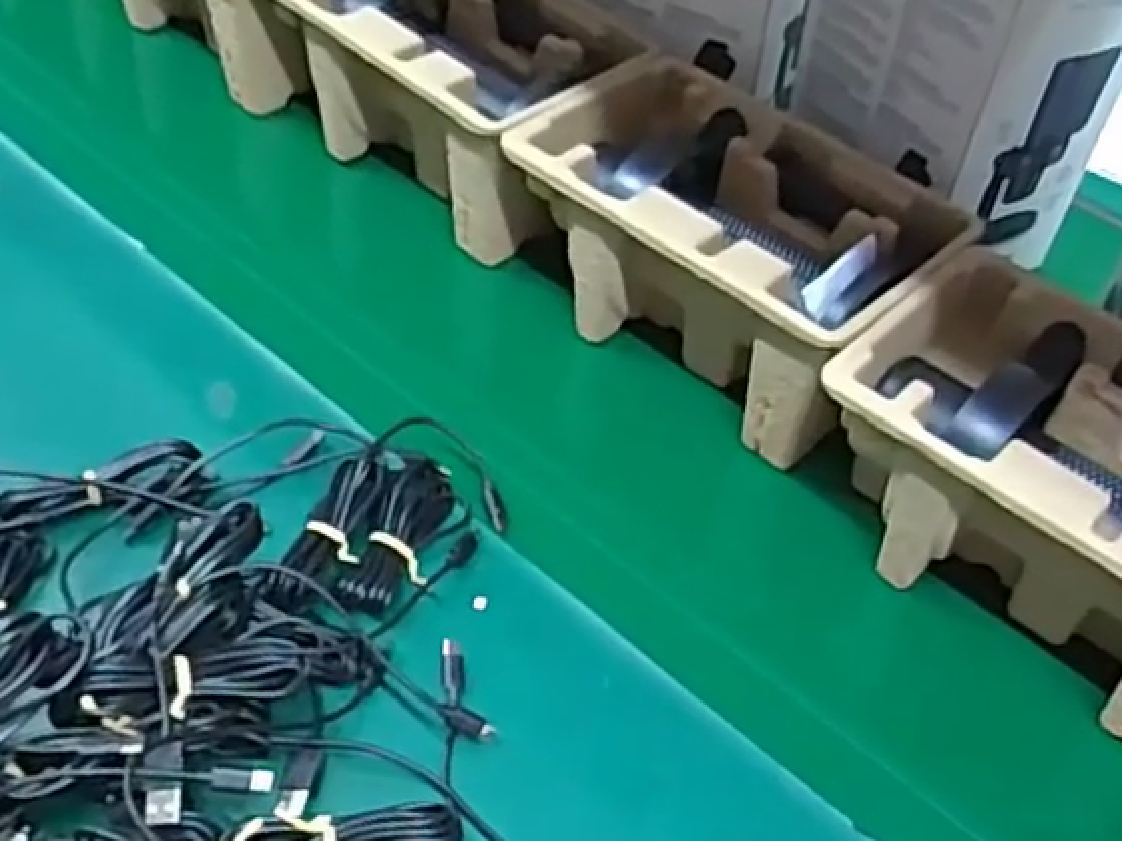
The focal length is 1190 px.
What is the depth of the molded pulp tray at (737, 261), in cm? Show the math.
Opposite edges: (536, 114), (860, 333)
Actual size ≈ 21.7 cm
Apparent size = √((860 − 536)² + (333 − 114)²) = 391 px
Distance from the camera = focal length × actual size ÷ apparent size = 1190 × 21.7 ÷ 391 = 66.0 cm
